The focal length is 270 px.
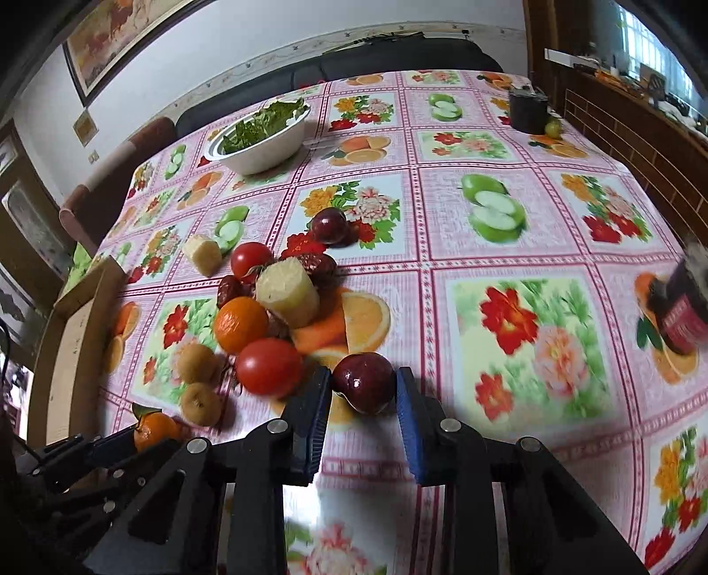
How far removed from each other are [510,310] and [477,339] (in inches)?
1.13

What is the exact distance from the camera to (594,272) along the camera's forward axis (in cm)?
13.6

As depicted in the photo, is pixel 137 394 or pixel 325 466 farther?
pixel 137 394

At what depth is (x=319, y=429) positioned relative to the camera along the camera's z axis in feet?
0.277

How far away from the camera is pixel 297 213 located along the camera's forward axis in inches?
9.18

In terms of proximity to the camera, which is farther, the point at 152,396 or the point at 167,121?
the point at 167,121

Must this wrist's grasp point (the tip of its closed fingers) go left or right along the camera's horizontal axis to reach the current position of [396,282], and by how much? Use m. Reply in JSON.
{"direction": "right", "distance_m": 0.021}

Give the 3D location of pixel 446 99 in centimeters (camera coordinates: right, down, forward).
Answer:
(13.0, -31.5, 31.6)

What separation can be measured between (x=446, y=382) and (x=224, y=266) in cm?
19.8

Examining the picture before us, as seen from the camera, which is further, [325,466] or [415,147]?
[415,147]

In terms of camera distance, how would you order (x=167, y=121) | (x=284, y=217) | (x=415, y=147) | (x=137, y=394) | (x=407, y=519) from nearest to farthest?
(x=407, y=519)
(x=137, y=394)
(x=284, y=217)
(x=415, y=147)
(x=167, y=121)

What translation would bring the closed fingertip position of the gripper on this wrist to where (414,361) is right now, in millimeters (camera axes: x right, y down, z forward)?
(27, -7, 10)

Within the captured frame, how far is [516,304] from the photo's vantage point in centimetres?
14.2

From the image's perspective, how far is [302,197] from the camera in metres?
0.245

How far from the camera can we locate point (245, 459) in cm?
6.0

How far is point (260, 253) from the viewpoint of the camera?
17.7cm

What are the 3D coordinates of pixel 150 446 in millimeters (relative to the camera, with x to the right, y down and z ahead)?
(-116, 78, 100)

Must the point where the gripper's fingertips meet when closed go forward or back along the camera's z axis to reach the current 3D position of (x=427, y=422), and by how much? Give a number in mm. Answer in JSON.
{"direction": "back", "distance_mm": 48}

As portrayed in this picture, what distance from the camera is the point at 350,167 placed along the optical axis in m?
0.258

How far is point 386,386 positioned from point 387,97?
419mm

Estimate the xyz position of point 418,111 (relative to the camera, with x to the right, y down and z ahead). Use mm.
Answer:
(83, -277, 314)

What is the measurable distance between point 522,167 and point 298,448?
0.932 ft

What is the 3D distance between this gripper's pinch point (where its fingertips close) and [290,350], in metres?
0.039

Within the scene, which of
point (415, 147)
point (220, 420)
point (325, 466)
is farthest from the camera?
point (415, 147)

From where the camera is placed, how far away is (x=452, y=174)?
0.717 ft

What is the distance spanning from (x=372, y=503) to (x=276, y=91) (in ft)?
5.086

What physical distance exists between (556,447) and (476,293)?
0.100 meters
